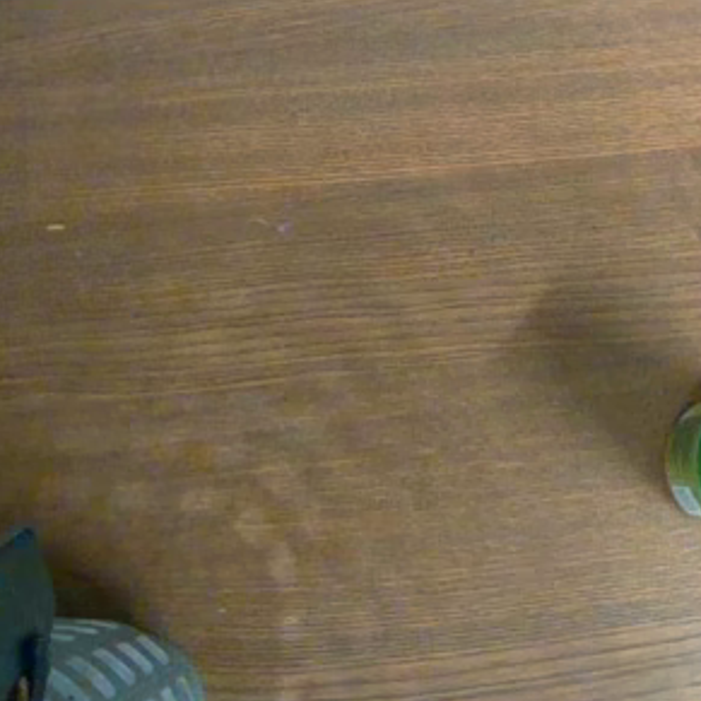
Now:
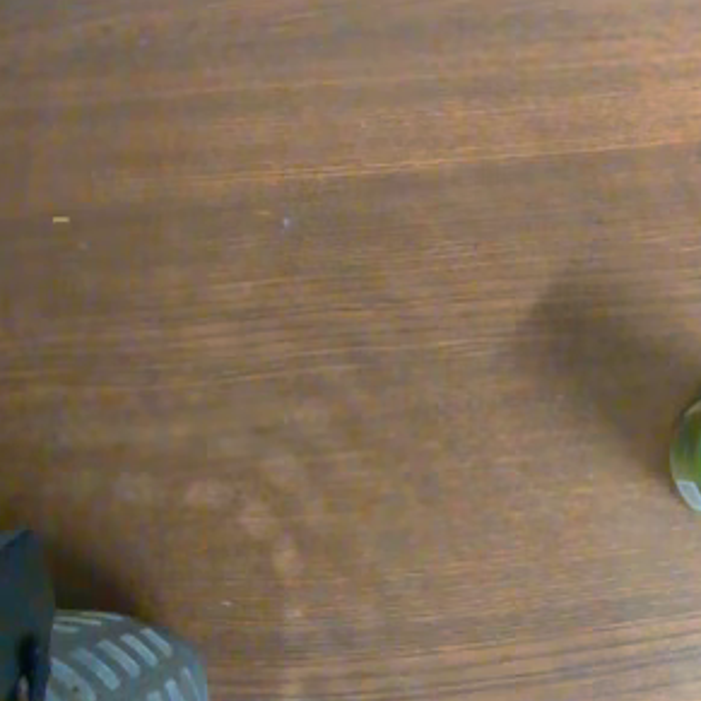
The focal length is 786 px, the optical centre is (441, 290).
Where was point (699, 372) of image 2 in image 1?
[694, 377]
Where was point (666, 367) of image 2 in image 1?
[661, 372]
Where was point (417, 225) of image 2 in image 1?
[413, 231]
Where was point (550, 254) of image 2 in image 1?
[545, 259]
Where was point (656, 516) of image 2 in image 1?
[652, 521]
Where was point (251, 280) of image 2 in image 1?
[247, 287]
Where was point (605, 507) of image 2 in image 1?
[601, 512]
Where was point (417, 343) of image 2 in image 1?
[413, 349]
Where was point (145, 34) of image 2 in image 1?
[141, 42]
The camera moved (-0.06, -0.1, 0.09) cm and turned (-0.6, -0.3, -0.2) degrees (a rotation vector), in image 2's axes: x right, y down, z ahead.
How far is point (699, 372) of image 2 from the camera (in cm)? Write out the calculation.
Same point in image 1: (694, 377)
Lens distortion: small
Without the rotation = (694, 377) rotated by (0.6, 0.3, 0.2) degrees = (698, 370)
Shift in y = 370 - 372 = -2 px, too small to triangulate
Depth by eye ~ 40.6 cm
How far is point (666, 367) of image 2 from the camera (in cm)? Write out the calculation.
Same point in image 1: (661, 372)
Lens distortion: small
Without the rotation = (661, 372) rotated by (0.6, 0.3, 0.2) degrees = (665, 365)
Shift in y = 365 - 367 = -2 px, too small to triangulate
Depth by eye ~ 40.7 cm
